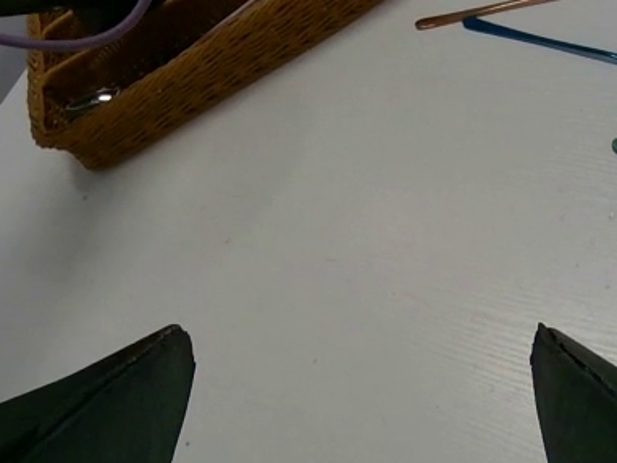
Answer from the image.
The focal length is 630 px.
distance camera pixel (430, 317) Roughly 0.409m.
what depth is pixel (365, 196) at Somewhere near 0.487m.
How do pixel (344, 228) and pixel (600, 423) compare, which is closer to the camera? Closer: pixel (600, 423)
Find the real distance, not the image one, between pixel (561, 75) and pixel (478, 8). Around 0.110m, point to point.
